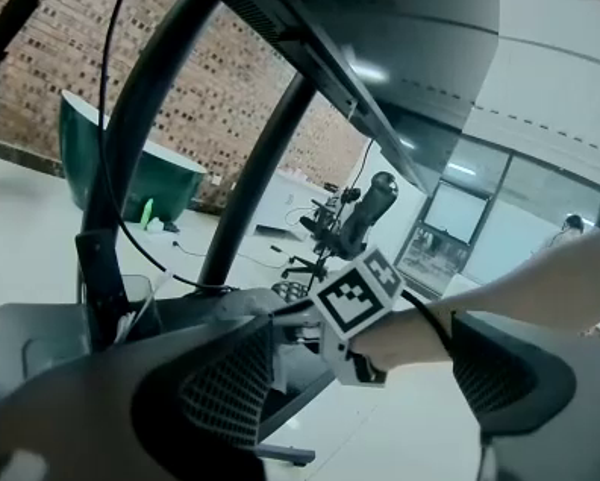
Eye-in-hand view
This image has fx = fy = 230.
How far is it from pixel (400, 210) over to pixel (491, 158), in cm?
about 175.5 centimeters

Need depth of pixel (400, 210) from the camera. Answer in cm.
about 341.5 centimeters

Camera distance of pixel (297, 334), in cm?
about 28.3 centimeters

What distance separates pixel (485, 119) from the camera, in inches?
about 92.6 inches

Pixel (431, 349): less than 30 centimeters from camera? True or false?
true

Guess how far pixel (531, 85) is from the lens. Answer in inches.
about 48.0 inches

